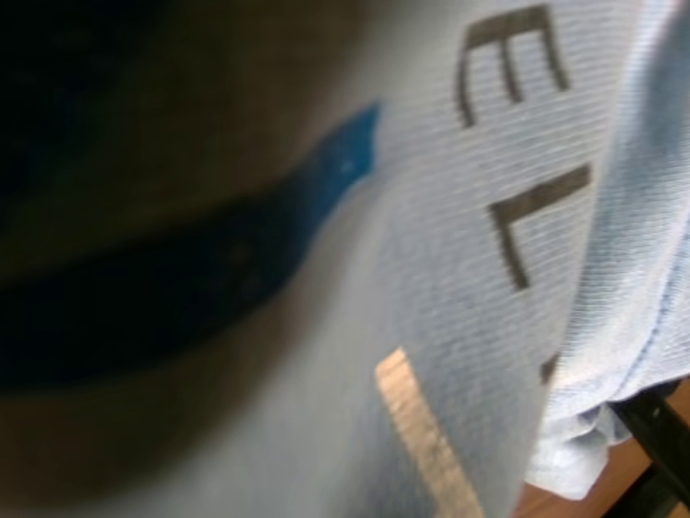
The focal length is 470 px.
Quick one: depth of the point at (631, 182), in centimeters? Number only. 9.5
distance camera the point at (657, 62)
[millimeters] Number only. 92
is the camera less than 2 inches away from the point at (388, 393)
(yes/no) no
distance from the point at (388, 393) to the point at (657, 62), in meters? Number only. 0.083
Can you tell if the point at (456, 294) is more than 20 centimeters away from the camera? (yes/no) no
